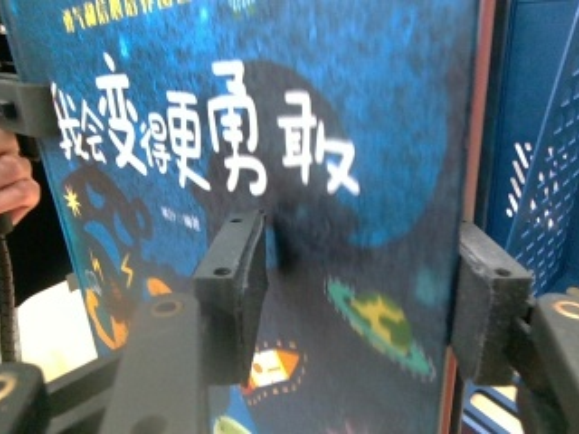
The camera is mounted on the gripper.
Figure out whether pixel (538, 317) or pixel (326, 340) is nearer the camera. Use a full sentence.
Weighing pixel (326, 340) against pixel (538, 317) for camera distance, the nearer is pixel (538, 317).
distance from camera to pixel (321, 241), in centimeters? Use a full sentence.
Pixel (321, 241) sits 9.9 centimeters from the camera.
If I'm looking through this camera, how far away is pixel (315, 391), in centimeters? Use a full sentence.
Pixel (315, 391) has a depth from the camera of 12.7 centimeters.
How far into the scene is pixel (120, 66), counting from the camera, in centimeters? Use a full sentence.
The range from the camera to pixel (120, 66) is 15.5 centimeters.
